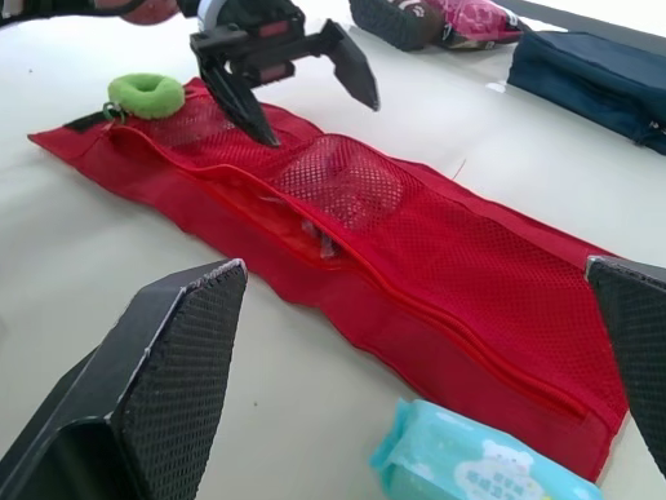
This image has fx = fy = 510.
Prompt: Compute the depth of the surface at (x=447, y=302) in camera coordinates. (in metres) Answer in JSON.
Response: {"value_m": 0.302}

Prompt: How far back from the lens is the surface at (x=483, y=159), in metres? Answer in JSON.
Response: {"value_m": 0.457}

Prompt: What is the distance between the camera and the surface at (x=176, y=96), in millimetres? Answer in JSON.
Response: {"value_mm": 469}

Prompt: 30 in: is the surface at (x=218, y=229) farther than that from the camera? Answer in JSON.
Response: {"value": false}

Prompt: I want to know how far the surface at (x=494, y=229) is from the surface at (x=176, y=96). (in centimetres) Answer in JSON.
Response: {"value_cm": 31.0}

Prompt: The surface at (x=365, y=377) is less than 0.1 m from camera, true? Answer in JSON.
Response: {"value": false}

